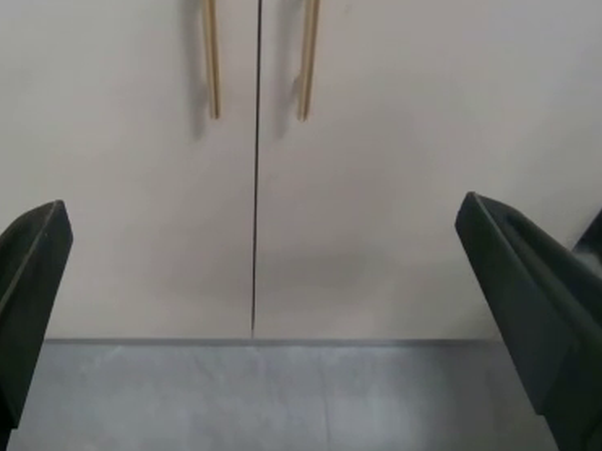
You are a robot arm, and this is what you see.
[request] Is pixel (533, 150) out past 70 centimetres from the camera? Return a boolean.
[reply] False
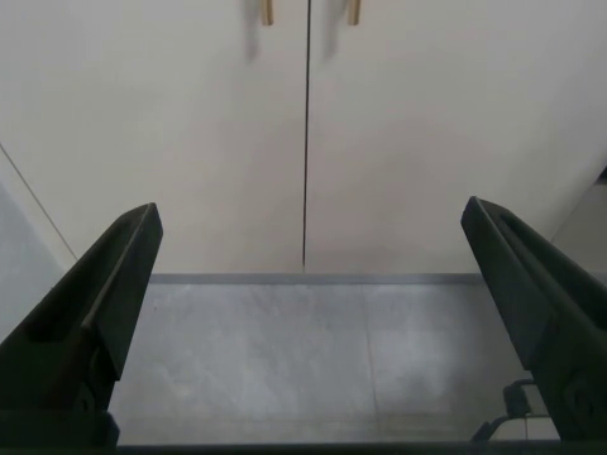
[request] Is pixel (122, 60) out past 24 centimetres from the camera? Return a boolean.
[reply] True
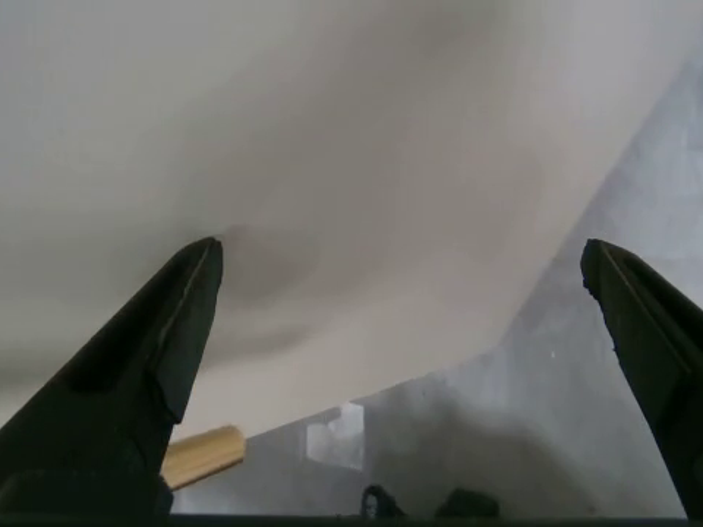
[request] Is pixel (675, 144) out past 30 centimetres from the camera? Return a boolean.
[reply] True
